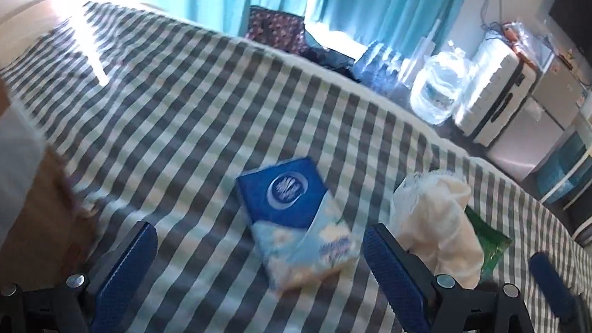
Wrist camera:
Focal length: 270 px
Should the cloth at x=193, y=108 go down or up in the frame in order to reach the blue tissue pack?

down

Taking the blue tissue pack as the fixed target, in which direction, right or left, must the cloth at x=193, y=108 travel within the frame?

right

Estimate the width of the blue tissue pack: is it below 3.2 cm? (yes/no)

no

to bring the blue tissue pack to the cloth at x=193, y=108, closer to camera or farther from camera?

farther

